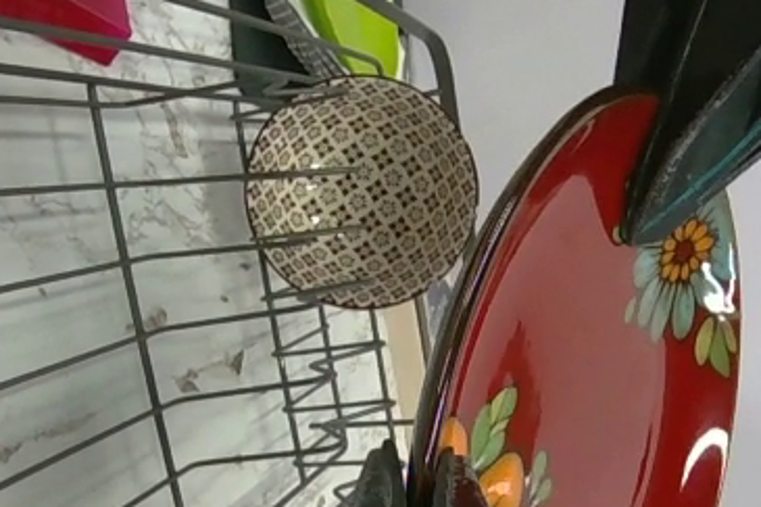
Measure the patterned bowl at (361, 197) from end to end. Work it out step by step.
Real size ≈ 11.5 cm
Edges: (302, 94), (423, 291)
Apparent size = √((423 - 302)² + (291 - 94)²) = 231 px
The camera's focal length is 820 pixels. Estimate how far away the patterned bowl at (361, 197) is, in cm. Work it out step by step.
Distance from the camera = focal length × real size / apparent size = 820 × 11.5 / 231 = 40.8 cm
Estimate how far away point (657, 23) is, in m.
0.18
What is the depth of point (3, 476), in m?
0.28
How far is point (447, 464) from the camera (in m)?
0.13
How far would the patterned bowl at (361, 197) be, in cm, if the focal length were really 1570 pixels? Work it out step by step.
Distance from the camera = focal length × real size / apparent size = 1570 × 11.5 / 231 = 78.2 cm
